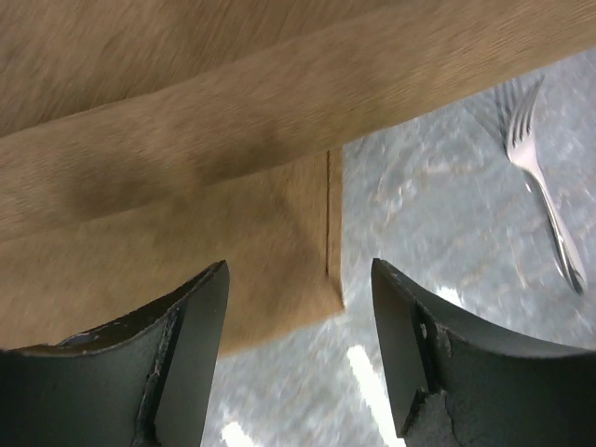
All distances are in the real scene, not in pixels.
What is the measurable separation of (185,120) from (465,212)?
0.617 ft

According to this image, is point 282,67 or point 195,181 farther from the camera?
point 195,181

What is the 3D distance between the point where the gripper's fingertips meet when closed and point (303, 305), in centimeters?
7.3

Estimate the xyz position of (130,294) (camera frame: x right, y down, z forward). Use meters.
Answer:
(-0.086, 0.035, 0.182)

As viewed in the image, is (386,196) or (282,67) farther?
(386,196)

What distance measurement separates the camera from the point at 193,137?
0.14m

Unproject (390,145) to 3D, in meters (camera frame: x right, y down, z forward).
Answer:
(0.051, -0.046, 0.214)

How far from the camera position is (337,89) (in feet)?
0.45

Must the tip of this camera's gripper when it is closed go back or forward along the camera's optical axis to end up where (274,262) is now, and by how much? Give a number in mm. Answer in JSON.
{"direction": "forward", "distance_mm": 55}

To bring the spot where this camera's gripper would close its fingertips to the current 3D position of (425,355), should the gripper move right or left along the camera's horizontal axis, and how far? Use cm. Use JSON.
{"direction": "right", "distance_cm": 3.0}

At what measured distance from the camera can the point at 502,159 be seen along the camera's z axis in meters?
0.24

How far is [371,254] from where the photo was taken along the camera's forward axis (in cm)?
22.4

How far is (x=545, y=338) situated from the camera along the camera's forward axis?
0.976 ft

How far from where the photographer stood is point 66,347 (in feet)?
0.22

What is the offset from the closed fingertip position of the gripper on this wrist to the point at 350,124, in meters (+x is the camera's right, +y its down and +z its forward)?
(0.021, -0.060, 0.000)

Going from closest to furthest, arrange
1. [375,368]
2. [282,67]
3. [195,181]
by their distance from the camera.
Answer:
1. [282,67]
2. [195,181]
3. [375,368]

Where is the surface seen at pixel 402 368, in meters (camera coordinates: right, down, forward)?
(0.028, 0.041, 0.103)

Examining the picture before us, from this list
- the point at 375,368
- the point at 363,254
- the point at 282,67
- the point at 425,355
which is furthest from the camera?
the point at 375,368

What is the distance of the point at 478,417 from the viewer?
6.2 centimetres

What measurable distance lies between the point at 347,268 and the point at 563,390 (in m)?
0.18

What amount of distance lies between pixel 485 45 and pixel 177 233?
156 millimetres

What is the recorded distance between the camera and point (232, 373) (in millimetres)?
210

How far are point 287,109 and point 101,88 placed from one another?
3.43 inches

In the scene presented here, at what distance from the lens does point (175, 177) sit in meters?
0.15

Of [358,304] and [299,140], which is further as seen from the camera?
[358,304]

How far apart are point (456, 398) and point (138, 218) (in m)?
0.16

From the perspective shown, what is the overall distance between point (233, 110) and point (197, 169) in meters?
0.03
